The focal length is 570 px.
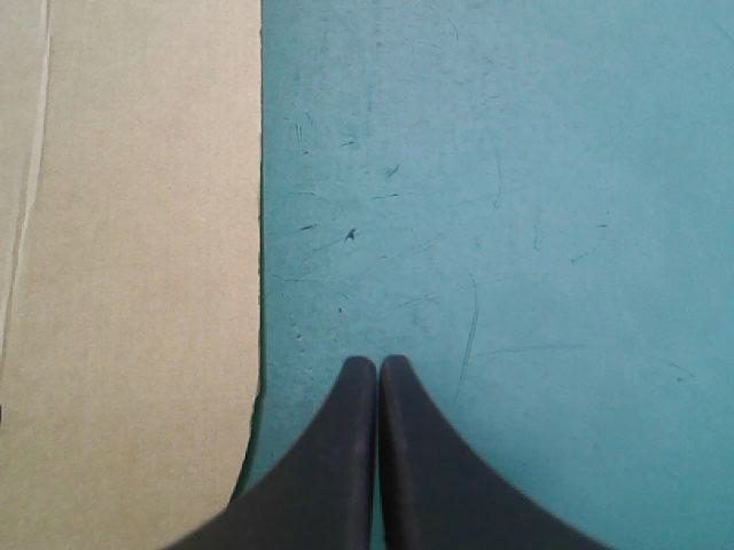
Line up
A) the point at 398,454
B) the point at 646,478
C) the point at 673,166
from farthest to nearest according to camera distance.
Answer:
the point at 673,166 → the point at 646,478 → the point at 398,454

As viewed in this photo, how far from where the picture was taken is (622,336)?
0.218m

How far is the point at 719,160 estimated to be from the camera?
234 mm

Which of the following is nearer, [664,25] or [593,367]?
[593,367]

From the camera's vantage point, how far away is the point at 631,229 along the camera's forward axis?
0.751 ft

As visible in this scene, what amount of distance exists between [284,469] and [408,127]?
0.627ft

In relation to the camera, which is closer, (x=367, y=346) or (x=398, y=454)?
(x=398, y=454)

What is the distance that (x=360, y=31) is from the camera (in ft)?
0.856

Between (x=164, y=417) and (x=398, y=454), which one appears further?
(x=164, y=417)

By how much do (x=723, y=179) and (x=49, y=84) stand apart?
29.5cm

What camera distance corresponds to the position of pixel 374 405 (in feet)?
0.325

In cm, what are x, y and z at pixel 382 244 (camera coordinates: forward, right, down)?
(23.3, 0.7, -0.2)

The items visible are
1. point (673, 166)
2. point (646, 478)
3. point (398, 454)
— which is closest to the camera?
point (398, 454)

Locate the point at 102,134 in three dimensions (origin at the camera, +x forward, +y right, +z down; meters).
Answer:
(0.254, -0.117, -0.051)

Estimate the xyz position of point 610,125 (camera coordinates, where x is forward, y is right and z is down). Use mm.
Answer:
(241, 104, -52)

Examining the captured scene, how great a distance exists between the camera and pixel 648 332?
218 millimetres

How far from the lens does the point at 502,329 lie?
0.726 feet

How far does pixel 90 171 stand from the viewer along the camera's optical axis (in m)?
0.249

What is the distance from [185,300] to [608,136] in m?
0.189

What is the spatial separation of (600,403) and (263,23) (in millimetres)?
218

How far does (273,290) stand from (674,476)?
0.163m

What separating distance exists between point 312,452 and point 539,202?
0.179 metres

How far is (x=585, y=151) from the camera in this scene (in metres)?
0.239
